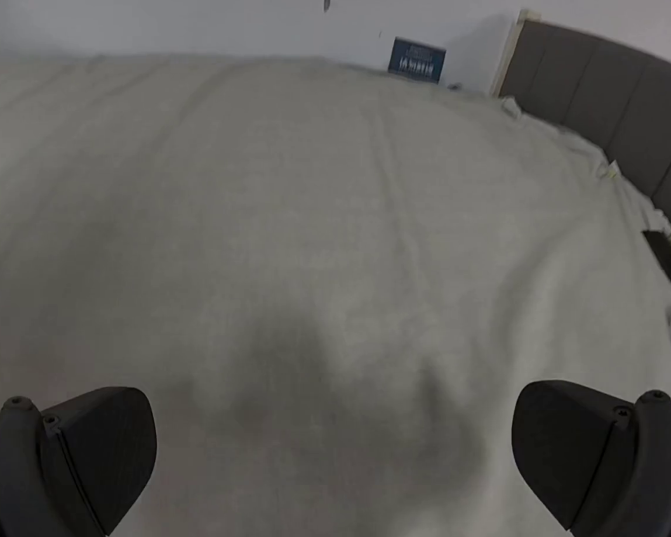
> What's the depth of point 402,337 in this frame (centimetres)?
18.6
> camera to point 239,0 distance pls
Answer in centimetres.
67.1
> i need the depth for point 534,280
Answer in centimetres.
23.6
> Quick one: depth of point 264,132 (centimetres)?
34.4
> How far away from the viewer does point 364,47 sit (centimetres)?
81.1
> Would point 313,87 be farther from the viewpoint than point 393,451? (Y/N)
Y
